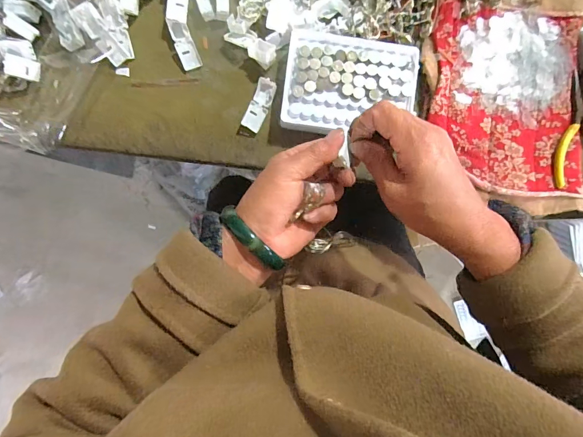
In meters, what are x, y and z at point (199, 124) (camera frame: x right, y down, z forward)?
(-0.095, -0.098, 0.383)

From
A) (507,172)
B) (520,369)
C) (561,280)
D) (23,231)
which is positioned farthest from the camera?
(23,231)

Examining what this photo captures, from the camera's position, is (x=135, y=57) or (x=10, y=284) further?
(x=10, y=284)

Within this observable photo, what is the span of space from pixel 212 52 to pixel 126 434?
0.35m

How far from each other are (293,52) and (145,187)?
88.0 cm

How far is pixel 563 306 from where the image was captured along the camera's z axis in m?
0.23

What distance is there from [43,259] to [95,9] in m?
0.96

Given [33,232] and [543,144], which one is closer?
[543,144]

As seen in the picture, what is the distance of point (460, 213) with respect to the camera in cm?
24.8

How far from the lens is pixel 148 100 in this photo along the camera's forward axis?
0.39 m

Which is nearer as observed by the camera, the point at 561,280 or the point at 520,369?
the point at 561,280

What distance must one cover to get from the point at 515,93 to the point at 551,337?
0.826ft

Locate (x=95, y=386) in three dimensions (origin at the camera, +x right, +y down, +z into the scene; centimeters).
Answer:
(-13.7, 11.9, 26.0)

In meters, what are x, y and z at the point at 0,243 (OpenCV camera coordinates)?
(-0.822, 0.073, 1.081)

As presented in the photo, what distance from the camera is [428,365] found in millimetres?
188

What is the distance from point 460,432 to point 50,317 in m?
1.28

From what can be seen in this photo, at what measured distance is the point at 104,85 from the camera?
0.39m

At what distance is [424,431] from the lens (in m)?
0.17

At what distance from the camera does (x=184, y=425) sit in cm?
18.3

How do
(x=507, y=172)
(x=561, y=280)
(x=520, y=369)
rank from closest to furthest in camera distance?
(x=561, y=280) < (x=520, y=369) < (x=507, y=172)

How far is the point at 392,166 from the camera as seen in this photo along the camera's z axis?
0.27 metres

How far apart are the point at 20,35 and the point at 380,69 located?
1.155 feet

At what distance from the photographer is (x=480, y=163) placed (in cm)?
35.7
